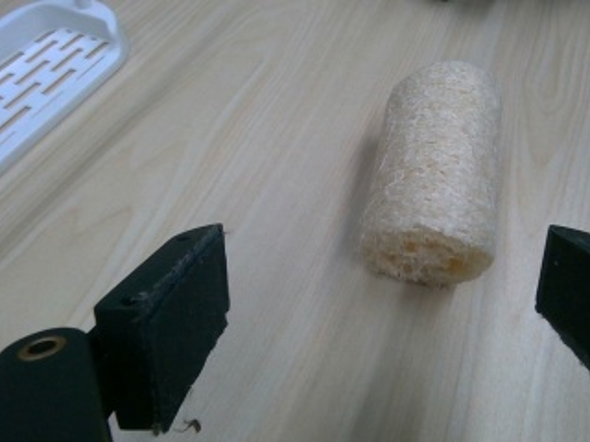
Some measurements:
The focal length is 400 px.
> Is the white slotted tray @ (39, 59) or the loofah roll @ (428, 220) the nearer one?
The loofah roll.
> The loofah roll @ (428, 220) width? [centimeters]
4.3 centimeters.
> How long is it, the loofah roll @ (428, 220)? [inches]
3.4 inches.
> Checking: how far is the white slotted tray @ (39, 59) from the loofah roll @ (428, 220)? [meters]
0.239 meters.
